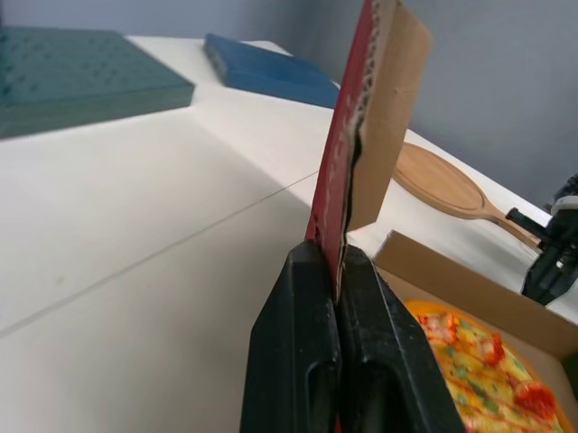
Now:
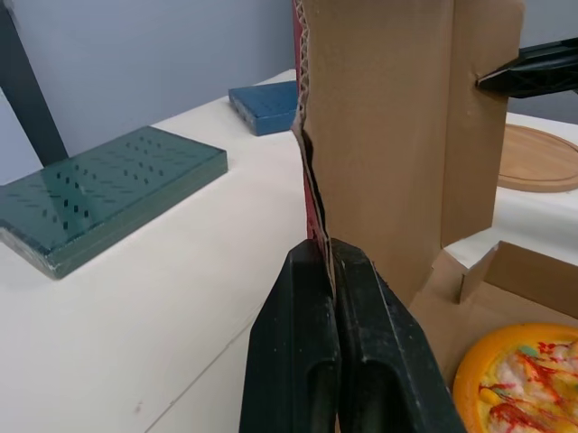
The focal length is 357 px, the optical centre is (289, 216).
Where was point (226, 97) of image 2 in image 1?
[201, 40]
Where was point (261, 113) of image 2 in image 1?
[235, 66]
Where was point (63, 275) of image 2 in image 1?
out of view
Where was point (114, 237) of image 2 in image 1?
[58, 123]
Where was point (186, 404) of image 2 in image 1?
[110, 290]
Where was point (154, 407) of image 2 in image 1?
[77, 284]
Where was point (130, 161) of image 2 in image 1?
[92, 57]
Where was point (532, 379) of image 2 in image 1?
hidden
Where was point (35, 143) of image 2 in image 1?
out of view
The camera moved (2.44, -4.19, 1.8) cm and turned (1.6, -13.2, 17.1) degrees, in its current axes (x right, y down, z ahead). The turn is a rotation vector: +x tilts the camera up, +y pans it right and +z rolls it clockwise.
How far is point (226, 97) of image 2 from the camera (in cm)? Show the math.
In image 1: (201, 40)
Lens distortion: small
Corrected for the turn = (201, 40) rotated by (-1.6, 13.2, -17.1) degrees = (241, 79)
Shift in y = 79 - 97 = -18 px
Pixels from centre = 79 - 216 = -137 px
Depth = (focal length * move down - pixels from centre * move ahead) / shift = (357 * (-4.19) - (-137) * 1.8) / (-18) = (-1495.83 - (-246.6)) / (-18) = -1249.23 / (-18) = 69.4 cm
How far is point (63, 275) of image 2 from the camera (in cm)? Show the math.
In image 1: out of view, so can't triangulate
Estimated depth ≈ 30.6 cm
